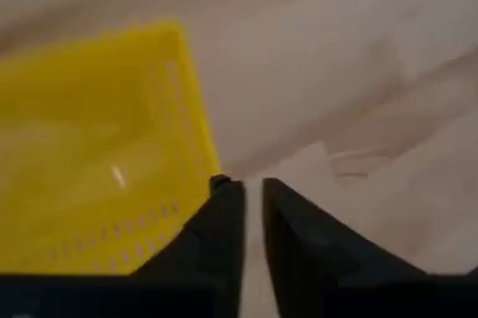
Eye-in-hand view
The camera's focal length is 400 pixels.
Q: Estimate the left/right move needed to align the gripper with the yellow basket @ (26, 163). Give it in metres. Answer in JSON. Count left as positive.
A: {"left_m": 0.118}
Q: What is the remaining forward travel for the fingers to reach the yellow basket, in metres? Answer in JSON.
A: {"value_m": 0.104}
